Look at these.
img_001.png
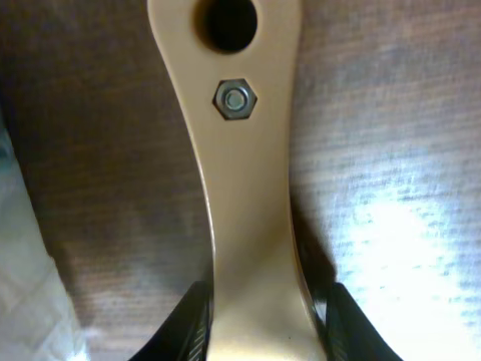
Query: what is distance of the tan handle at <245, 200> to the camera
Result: 0.075 m
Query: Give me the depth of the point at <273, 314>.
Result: 0.080 m
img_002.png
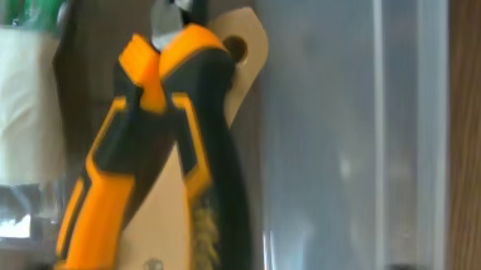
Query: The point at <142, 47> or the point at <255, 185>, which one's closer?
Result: the point at <142, 47>
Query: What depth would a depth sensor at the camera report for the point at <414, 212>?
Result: 0.208 m
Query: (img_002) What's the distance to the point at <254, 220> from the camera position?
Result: 0.187 m
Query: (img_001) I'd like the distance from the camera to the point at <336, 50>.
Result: 0.070 m
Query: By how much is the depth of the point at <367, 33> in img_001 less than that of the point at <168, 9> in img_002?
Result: 0.082 m
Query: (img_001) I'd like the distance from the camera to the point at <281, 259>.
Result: 0.078 m
